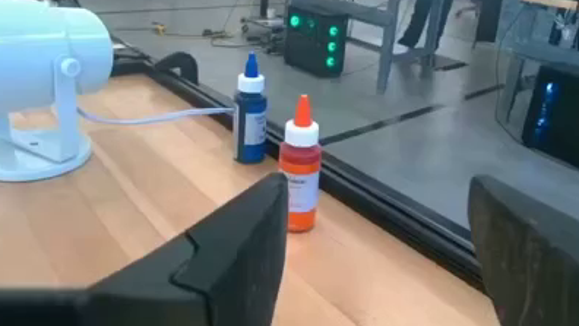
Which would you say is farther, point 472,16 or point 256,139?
point 472,16

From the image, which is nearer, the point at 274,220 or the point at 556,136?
the point at 274,220

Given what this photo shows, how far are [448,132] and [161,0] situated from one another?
115.14 inches

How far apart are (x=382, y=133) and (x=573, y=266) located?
8.717 feet

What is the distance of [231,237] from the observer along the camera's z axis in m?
0.076

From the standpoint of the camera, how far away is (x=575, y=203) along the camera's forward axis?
7.235 feet

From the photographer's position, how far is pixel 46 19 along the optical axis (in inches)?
17.19

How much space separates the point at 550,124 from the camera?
8.795 feet

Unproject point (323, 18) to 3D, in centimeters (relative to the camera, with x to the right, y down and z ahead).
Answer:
(25.1, -104.5, 334.3)

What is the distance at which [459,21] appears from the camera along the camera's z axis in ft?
15.045

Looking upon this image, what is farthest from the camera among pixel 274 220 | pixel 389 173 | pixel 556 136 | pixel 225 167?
pixel 556 136

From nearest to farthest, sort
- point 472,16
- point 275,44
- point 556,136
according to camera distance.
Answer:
point 556,136, point 275,44, point 472,16

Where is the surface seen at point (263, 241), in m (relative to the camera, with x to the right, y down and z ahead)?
(-0.004, 0.014, 0.089)

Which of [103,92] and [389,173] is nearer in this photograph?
[103,92]

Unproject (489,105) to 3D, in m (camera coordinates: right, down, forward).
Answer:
(1.414, -0.402, 3.230)

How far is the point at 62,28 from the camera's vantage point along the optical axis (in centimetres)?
44.6

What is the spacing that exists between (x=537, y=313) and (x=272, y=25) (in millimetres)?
3971

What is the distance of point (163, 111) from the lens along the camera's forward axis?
0.627 m

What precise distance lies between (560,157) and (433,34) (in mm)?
1524

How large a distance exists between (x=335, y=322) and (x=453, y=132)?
2.664m

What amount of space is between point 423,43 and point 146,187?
3.839 m

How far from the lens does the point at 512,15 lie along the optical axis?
12.778ft

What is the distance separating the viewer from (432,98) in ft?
10.679
